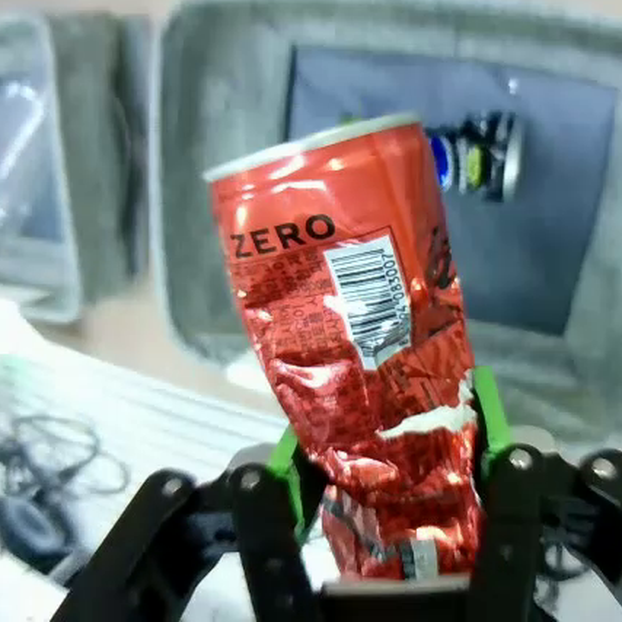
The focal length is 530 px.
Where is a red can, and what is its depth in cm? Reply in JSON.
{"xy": [331, 222], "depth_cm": 9.7}
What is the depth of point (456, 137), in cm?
27.7
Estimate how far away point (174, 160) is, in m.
0.28
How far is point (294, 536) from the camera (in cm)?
8.8
